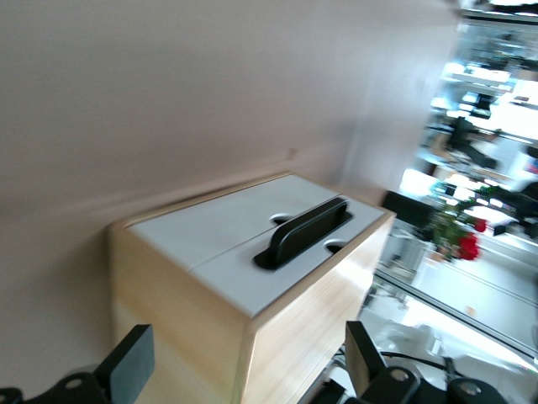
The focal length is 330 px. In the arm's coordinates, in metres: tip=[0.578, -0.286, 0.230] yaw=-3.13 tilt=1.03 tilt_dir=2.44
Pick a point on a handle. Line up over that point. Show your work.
Handle: pixel (301, 231)
Where the gripper would land: (45, 174)
Gap right in the image ≈ 0.164 m
Gap up in the image ≈ -0.102 m
Image right, in the arm's axes = (cos(yaw), sin(yaw)) = (cos(-3.13), sin(-3.13)) = (-1.000, -0.012)
Image up, in the arm's axes = (-sin(yaw), cos(yaw)) = (0.012, -1.000)
Move = gap right · image right + gap up · image up = 0.164 · (-1.000, -0.012) + (-0.102) · (0.012, -1.000) = (-0.165, 0.100) m
Target = tip + move = (0.578, -0.286) + (-0.165, 0.100) = (0.413, -0.186) m
Length of the move = √((-0.165)² + 0.100²) = 0.193 m
Already lined up (within 0.02 m)? 0.193 ≥ 0.02, so no
